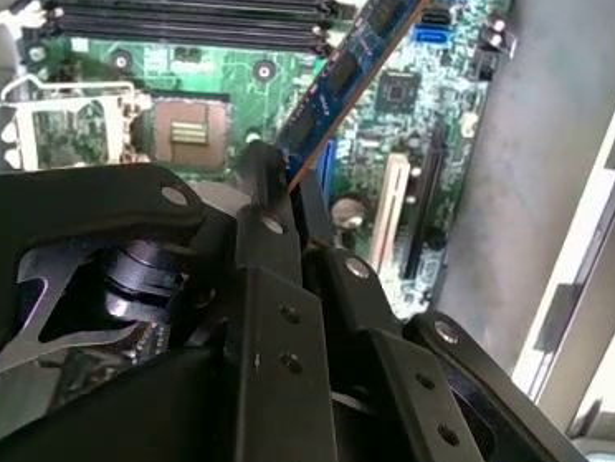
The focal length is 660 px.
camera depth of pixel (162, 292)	0.107 meters.
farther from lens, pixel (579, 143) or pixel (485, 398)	Pixel (579, 143).
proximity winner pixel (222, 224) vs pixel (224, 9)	Pixel (222, 224).
